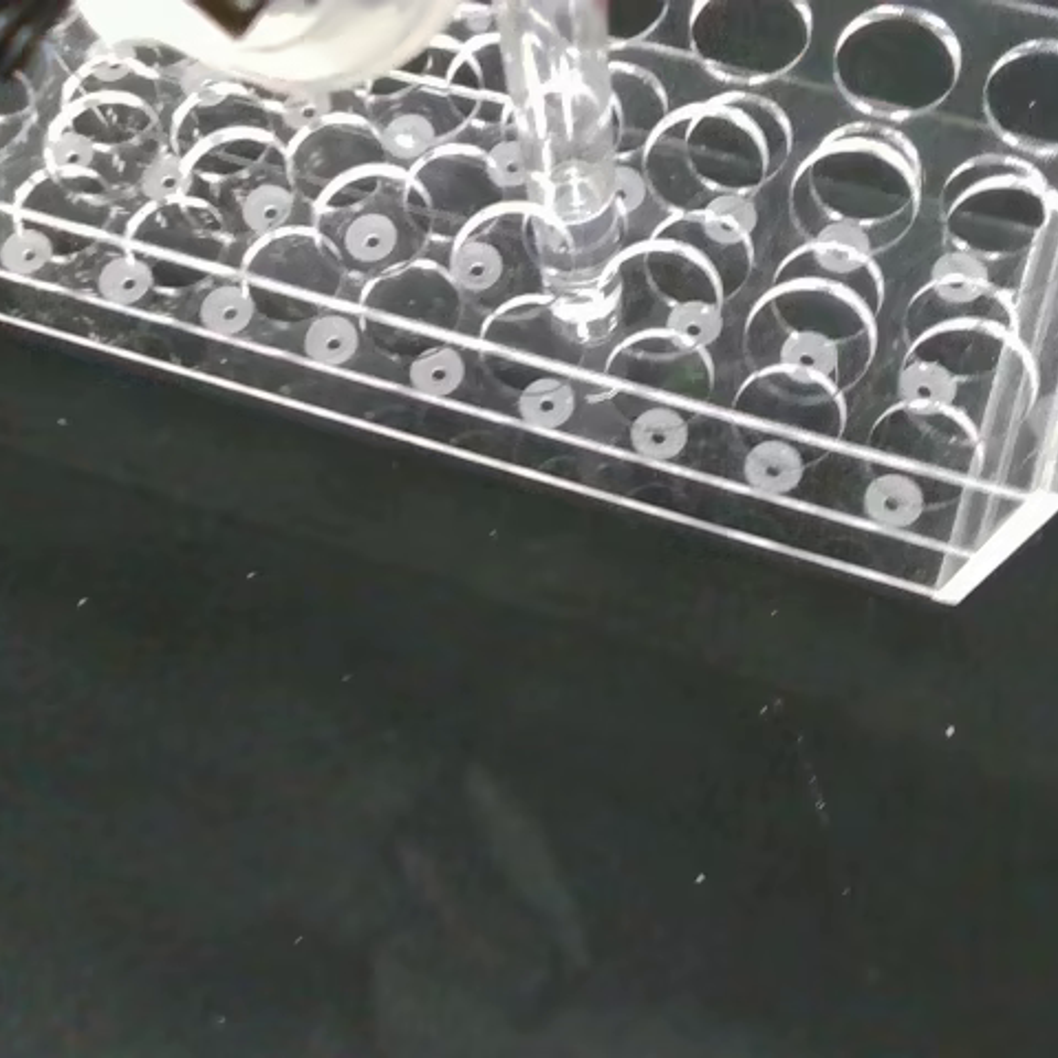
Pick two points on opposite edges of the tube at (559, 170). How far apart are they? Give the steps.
True size: about 1.6 cm
Endpoints: (525, 175), (615, 164)
Size in pixels = sqrt((615 - 525)^2 + (175 - 164)^2) = 91 px
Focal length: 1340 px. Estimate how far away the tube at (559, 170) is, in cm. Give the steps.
Depth = focal length * true size / size in pixels = 1340 * 1.6 / 91 = 23.6 cm
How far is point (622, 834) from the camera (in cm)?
25.4
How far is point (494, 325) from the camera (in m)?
0.28
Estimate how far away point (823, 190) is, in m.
0.28
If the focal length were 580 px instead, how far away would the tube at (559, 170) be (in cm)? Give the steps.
Depth = focal length * true size / size in pixels = 580 * 1.6 / 91 = 10.2 cm
